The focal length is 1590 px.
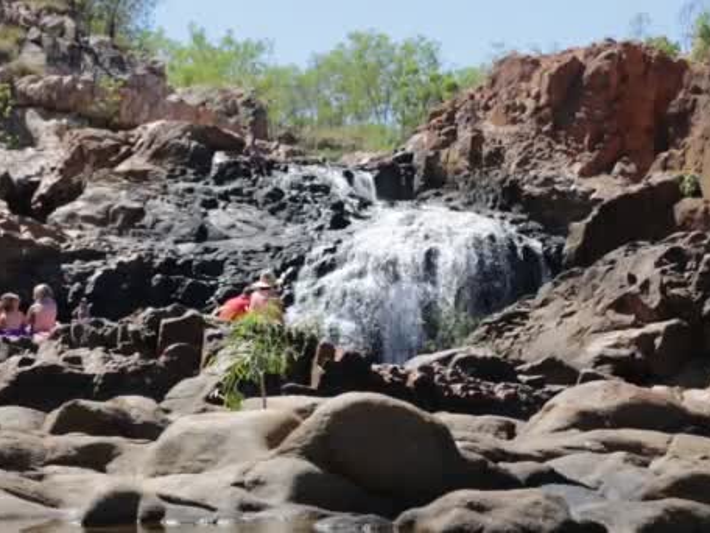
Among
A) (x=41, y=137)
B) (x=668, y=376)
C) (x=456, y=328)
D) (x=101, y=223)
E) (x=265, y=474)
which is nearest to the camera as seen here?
(x=265, y=474)

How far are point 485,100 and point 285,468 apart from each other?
112 feet

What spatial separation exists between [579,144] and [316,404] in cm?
2933

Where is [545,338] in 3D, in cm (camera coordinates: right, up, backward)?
(299, -114, -2497)

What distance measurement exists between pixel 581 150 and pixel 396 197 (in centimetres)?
548

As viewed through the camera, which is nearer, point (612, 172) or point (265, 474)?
point (265, 474)

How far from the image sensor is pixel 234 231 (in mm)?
38691

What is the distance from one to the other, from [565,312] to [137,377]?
856 centimetres

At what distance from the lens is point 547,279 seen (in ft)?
118

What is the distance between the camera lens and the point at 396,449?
481 inches

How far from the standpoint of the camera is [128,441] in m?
13.9

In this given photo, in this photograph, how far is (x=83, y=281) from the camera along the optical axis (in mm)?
35273

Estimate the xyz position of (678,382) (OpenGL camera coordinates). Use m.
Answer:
(4.46, -1.60, -22.02)

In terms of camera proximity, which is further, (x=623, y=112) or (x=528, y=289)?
(x=623, y=112)

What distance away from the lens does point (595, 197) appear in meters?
40.1

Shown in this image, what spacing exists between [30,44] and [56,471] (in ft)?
178

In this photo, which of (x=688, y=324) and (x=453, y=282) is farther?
(x=453, y=282)

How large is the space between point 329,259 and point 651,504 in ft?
78.4

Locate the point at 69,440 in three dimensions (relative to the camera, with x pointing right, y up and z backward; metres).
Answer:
(-2.46, -1.50, -13.62)

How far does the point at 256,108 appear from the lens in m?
64.7

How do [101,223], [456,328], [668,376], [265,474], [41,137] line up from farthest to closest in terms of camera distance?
[41,137] → [101,223] → [456,328] → [668,376] → [265,474]

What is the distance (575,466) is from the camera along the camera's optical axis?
43.0 feet

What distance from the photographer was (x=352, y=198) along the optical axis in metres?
42.1
